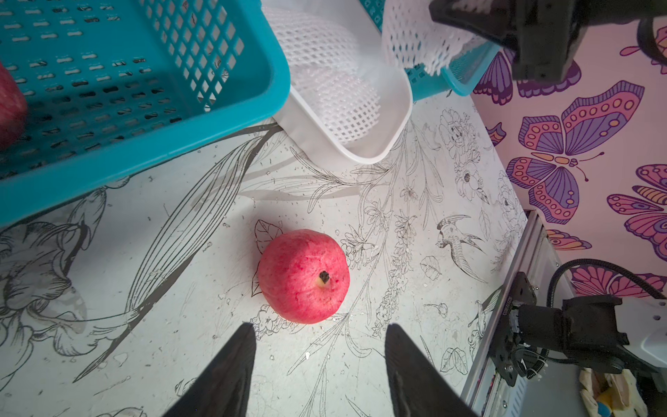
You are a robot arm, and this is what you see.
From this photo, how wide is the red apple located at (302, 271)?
0.071 m.
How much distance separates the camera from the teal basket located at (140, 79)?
0.196 m.
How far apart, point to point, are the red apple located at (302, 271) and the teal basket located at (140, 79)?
0.202 m.
